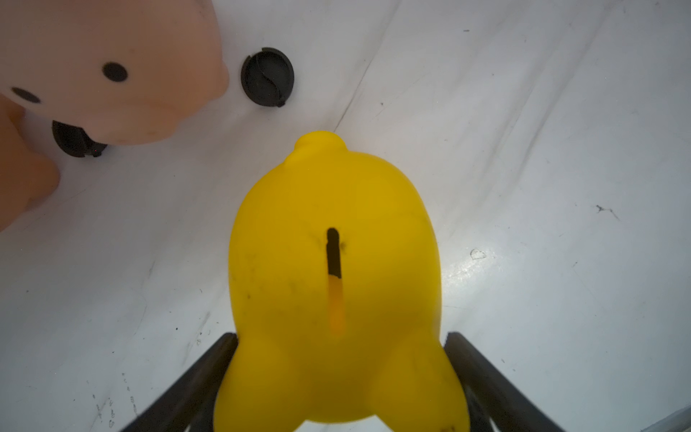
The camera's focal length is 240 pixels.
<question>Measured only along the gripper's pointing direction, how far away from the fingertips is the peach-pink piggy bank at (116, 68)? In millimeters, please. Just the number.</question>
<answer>47</answer>
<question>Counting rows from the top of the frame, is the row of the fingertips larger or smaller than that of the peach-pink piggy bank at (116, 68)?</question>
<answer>larger</answer>
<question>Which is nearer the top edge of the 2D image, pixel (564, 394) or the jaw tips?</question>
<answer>the jaw tips</answer>
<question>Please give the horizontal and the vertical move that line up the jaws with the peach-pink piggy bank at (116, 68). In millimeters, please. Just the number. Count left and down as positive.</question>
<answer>[+90, -92]</answer>
